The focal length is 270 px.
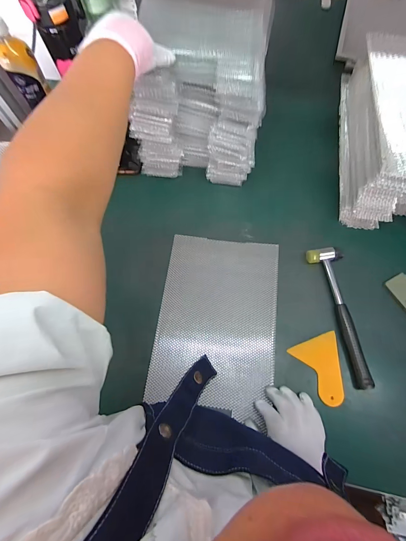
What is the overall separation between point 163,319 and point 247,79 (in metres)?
0.39

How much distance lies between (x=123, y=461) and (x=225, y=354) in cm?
30.3

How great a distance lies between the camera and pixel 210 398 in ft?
1.40

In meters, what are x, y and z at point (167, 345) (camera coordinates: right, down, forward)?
(-0.060, 0.126, 0.456)

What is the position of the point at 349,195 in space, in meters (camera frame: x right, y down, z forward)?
(0.268, -0.138, 0.499)

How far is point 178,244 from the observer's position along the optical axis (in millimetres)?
520

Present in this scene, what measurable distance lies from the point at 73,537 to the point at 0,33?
0.70 metres

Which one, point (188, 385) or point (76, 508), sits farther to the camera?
point (188, 385)

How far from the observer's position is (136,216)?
546mm

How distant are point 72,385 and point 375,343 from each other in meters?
0.46

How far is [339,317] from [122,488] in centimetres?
40.5

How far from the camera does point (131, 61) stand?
297 mm

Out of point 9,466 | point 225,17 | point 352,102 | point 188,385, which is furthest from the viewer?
point 352,102

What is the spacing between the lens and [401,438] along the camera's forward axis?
414mm

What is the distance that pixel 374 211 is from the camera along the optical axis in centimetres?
48.0

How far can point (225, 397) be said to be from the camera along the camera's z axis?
0.43 metres

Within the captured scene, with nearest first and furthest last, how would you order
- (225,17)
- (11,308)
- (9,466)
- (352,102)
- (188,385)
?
(9,466), (11,308), (188,385), (225,17), (352,102)

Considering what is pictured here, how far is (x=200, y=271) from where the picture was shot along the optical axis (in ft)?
1.69

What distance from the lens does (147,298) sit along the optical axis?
559 millimetres

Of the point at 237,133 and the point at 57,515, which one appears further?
the point at 237,133

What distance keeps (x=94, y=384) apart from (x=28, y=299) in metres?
0.08

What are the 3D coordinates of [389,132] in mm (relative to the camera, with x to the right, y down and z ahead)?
(293, -217, 428)
